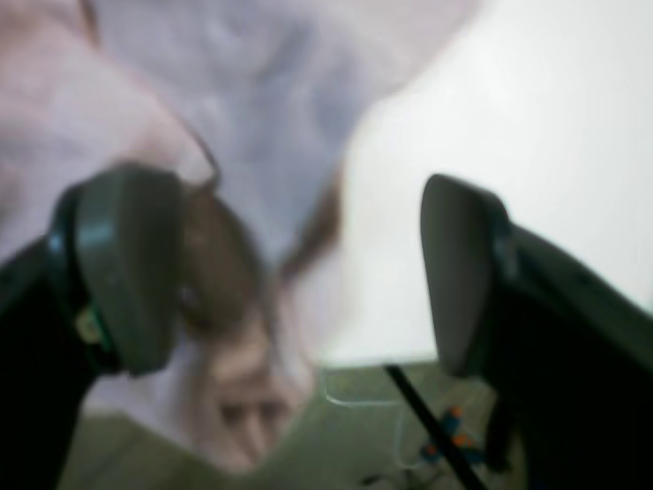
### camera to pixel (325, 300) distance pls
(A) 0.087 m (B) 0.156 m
B

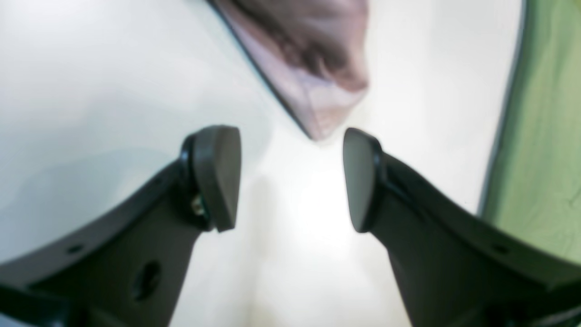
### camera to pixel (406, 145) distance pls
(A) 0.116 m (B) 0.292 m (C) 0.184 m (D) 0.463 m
C

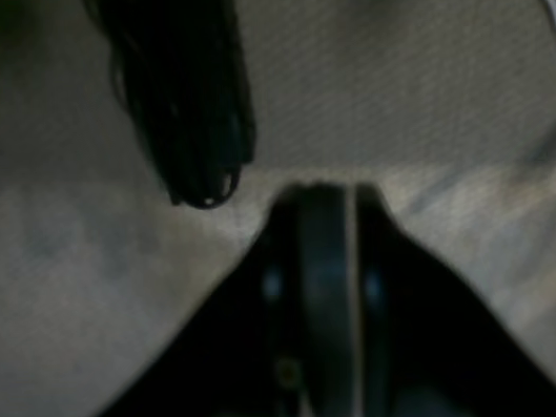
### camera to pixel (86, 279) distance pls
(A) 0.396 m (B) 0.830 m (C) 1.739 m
B

